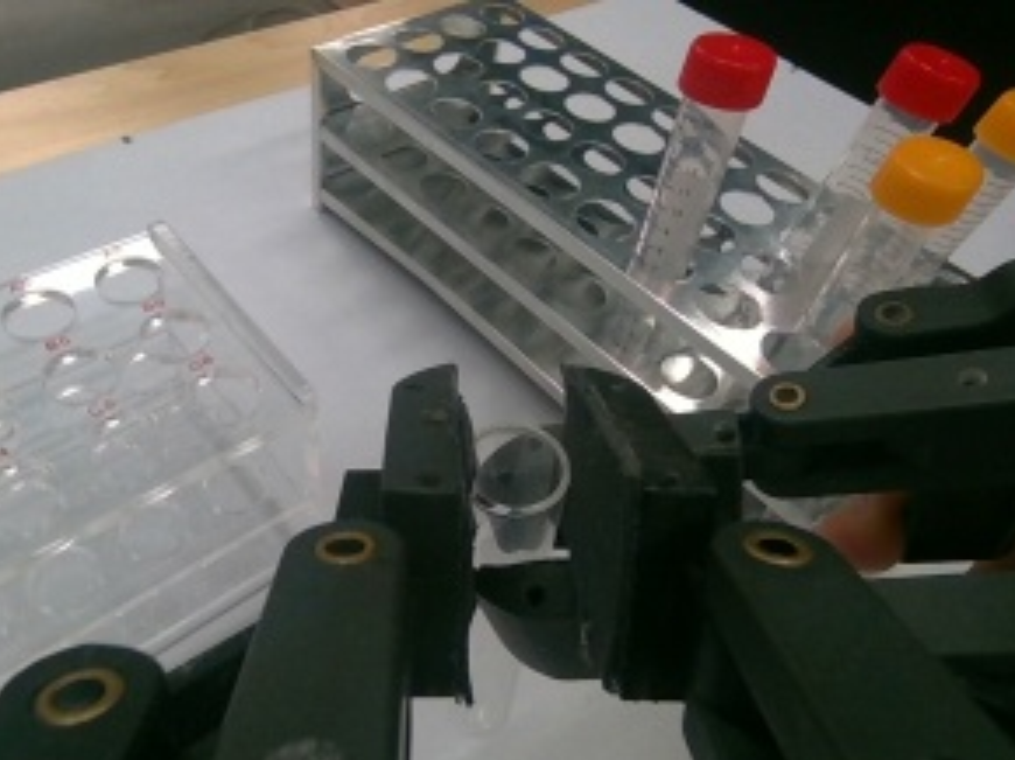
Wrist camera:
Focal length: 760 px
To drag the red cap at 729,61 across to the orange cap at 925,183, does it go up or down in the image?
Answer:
down
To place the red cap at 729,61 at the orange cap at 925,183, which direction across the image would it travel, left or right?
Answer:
right
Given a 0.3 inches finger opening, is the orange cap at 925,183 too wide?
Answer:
yes
